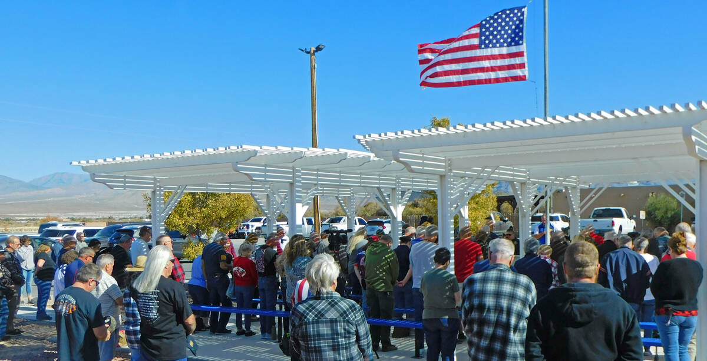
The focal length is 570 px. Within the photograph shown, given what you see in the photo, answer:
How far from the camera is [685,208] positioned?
31.6 metres

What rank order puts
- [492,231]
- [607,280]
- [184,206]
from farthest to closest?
1. [184,206]
2. [492,231]
3. [607,280]

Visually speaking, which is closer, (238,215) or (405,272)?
(405,272)

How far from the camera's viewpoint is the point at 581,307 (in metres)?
2.93

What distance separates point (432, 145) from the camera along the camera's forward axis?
7754 mm

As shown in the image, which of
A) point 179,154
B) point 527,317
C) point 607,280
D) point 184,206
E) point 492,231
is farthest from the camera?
point 184,206

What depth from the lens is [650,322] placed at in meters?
6.46

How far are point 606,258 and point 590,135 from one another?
147 cm

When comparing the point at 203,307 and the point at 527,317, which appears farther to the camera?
the point at 203,307

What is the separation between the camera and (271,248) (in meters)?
8.18

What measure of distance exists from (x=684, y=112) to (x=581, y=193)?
33.2 metres

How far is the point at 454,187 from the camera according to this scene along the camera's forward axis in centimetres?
1071

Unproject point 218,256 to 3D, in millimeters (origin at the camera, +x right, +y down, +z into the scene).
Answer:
(-1970, 1111, 8297)

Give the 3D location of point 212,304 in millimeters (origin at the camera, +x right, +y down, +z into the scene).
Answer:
(-2139, 1880, 8633)

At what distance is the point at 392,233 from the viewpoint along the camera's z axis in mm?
16734

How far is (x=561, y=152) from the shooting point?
8.65 meters

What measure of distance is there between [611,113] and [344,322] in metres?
4.30

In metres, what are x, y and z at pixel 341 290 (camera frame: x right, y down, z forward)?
(-0.18, 1.61, 8.36)

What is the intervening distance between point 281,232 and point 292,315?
6.23m

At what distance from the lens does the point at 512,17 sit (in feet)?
35.4

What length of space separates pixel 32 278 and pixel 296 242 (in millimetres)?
9936

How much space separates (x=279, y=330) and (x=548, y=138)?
4.44 meters

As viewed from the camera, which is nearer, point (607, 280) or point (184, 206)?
point (607, 280)
